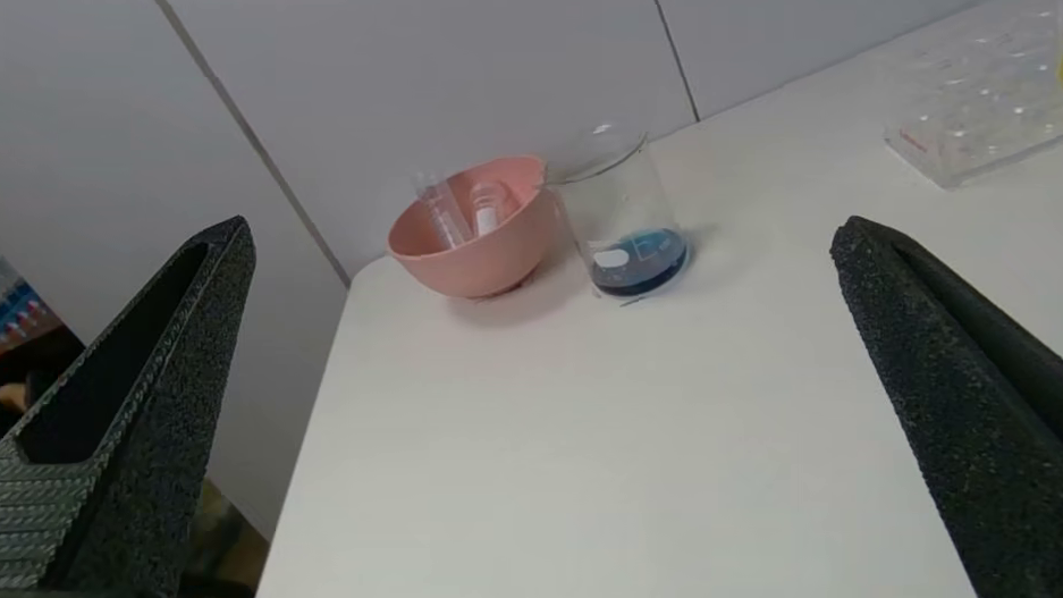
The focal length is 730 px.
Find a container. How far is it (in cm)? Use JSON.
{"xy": [601, 175], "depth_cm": 47.3}
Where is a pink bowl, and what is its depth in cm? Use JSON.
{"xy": [471, 271], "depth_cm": 56.8}
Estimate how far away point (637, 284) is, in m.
0.514
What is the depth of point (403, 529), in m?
0.439
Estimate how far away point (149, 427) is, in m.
0.082
